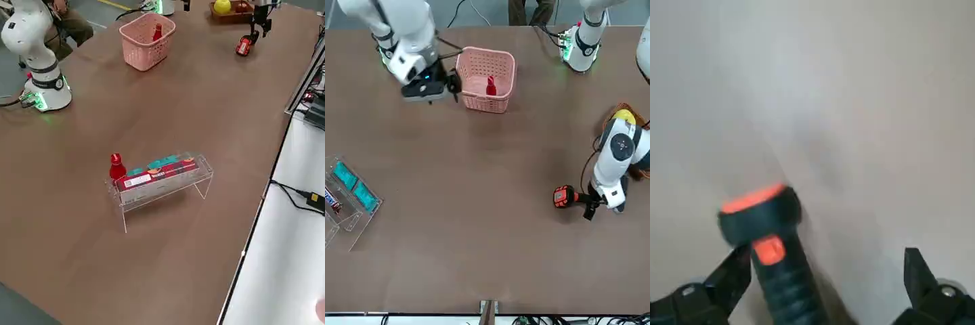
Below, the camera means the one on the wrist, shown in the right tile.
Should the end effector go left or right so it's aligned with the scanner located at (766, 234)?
Left, judging by the image.
